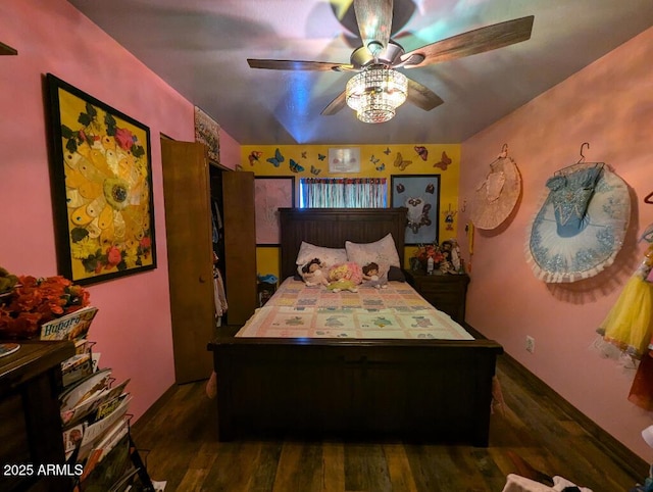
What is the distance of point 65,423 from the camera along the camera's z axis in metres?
0.86

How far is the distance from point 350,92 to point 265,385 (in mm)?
1686

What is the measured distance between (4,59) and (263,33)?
3.47 feet

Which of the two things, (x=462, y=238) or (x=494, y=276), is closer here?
(x=494, y=276)

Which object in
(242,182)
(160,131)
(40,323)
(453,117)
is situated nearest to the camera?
(40,323)

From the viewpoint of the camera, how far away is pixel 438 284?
10.5 feet

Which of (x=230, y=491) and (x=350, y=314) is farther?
(x=350, y=314)

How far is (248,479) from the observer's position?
1439 millimetres

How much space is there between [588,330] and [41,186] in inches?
121

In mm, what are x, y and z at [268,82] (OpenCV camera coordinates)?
(-404, -1148, 1948)

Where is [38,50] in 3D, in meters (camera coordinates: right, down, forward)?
(-1.21, -0.82, 1.17)

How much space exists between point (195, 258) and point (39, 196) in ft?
3.56

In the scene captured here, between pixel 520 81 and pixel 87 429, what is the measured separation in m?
3.01

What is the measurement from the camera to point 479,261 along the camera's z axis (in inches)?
121

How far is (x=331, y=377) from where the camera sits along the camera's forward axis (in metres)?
1.63

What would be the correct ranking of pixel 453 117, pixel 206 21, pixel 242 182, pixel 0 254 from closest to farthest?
pixel 0 254, pixel 206 21, pixel 453 117, pixel 242 182

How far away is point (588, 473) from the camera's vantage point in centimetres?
148

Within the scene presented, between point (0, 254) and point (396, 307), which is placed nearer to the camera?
point (0, 254)

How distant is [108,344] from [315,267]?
6.21 ft

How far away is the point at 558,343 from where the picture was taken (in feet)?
6.61

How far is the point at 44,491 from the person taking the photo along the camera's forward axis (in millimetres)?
713

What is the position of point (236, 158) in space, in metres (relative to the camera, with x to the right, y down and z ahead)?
(-1.14, -1.10, 3.51)

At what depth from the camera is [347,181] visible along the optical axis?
3590 mm
